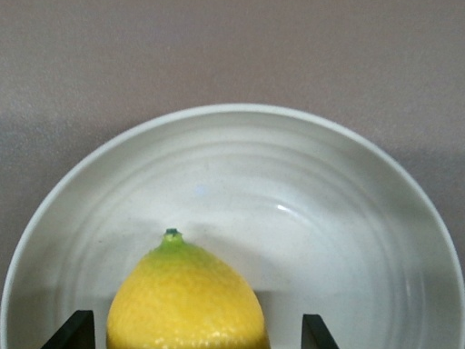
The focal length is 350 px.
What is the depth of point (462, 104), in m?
0.164
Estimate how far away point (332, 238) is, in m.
0.160
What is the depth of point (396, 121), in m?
0.164
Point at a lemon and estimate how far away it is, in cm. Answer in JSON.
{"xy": [188, 347], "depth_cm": 11.6}
